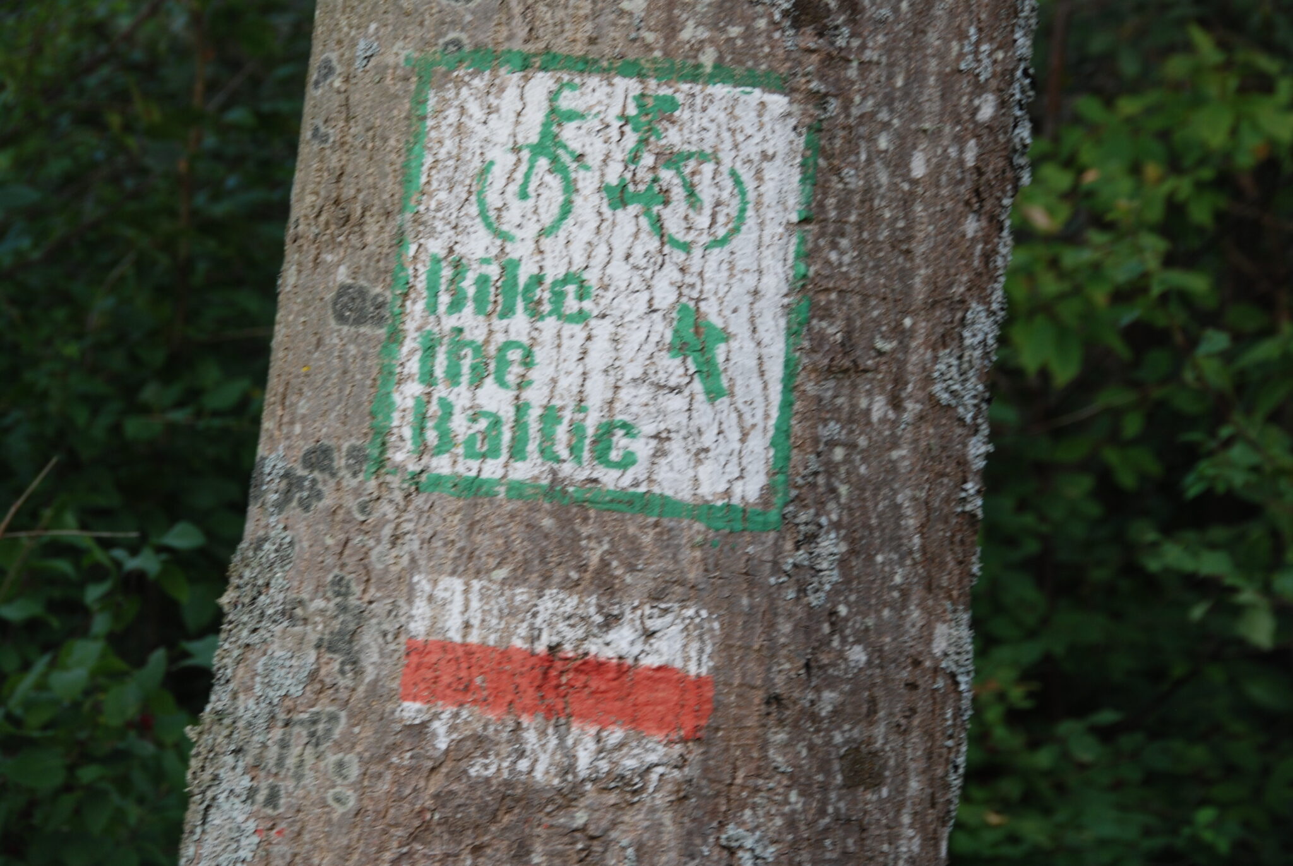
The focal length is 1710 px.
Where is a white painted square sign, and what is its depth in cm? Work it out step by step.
Position in the image: (598, 290)
Opposite edges: (589, 61), (605, 508)
Size in pixels = √((605 − 589)² + (508 − 61)²) = 447 px
True size ≈ 19.4 cm
Depth = focal length × true size ÷ size in pixels = 1710 × 19.4 ÷ 447 = 74.2 cm
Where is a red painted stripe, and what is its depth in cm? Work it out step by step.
Position in the image: (557, 688)
Opposite edges: (405, 667), (713, 705)
Size in pixels = √((713 − 405)² + (705 − 667)²) = 310 px
True size ≈ 13.4 cm
Depth = focal length × true size ÷ size in pixels = 1710 × 13.4 ÷ 310 = 73.9 cm
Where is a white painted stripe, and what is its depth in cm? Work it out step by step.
Position in the image: (561, 621)
Opposite edges: (411, 604), (714, 642)
Size in pixels = √((714 − 411)² + (642 − 604)²) = 305 px
True size ≈ 13.1 cm
Depth = focal length × true size ÷ size in pixels = 1710 × 13.1 ÷ 305 = 73.4 cm
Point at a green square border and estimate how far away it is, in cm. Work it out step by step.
Position in the image: (399, 289)
Opposite edges: (535, 56), (644, 514)
Size in pixels = √((644 − 535)² + (514 − 56)²) = 471 px
True size ≈ 20.5 cm
Depth = focal length × true size ÷ size in pixels = 1710 × 20.5 ÷ 471 = 74.4 cm
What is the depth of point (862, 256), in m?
0.755
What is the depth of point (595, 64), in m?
0.742
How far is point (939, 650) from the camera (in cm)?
78.0
